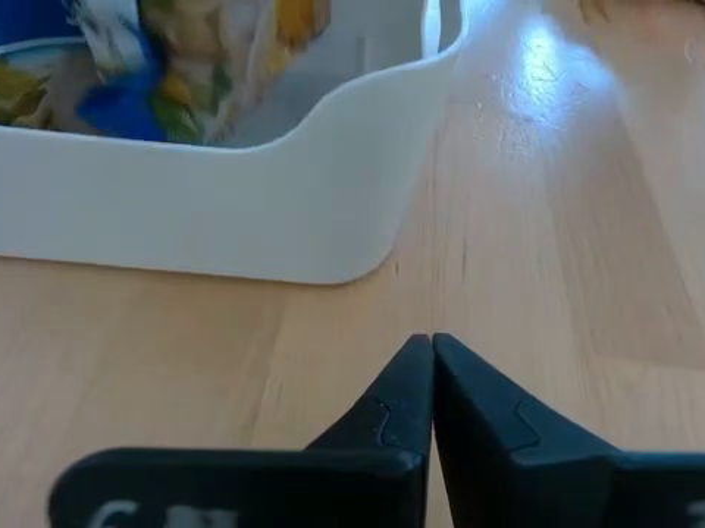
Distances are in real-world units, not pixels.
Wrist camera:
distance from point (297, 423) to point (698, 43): 0.346 metres.
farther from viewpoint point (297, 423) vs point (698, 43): Point (698, 43).
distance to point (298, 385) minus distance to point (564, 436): 0.076 metres.
